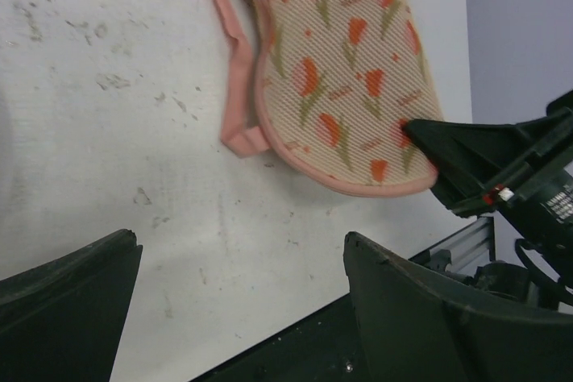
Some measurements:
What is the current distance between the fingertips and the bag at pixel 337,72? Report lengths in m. Approximately 0.193 m.
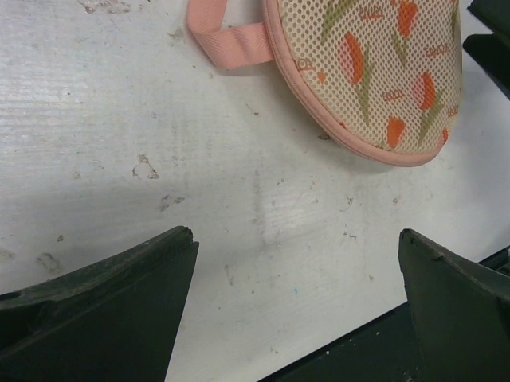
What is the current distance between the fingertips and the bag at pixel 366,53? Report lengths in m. Approximately 0.126 m.
